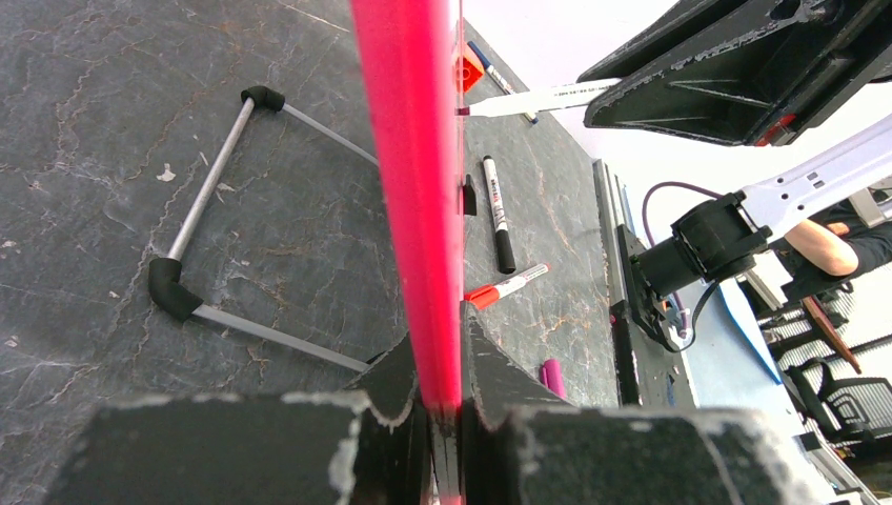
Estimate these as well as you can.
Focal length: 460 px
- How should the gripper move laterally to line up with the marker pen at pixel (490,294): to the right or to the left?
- right
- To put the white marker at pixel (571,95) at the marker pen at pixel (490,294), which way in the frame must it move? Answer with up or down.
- down
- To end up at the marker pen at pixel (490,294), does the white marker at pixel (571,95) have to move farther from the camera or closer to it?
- farther
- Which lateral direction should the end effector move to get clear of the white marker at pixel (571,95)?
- left
